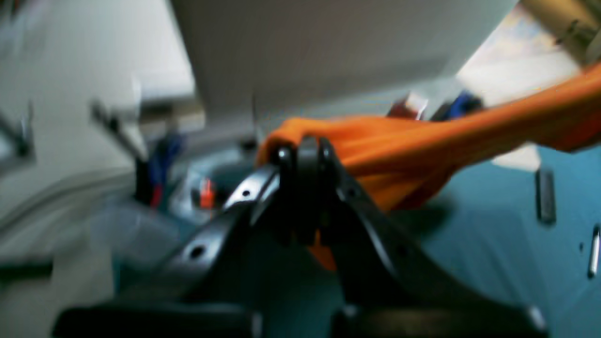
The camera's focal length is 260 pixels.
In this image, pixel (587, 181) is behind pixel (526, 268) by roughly 11.3 cm.
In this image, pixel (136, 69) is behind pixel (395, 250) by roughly 55.3 cm.
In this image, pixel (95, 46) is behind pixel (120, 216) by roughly 30.0 cm.
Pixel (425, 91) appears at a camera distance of 68.9 cm.
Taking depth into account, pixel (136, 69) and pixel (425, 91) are 74.1 cm apart.
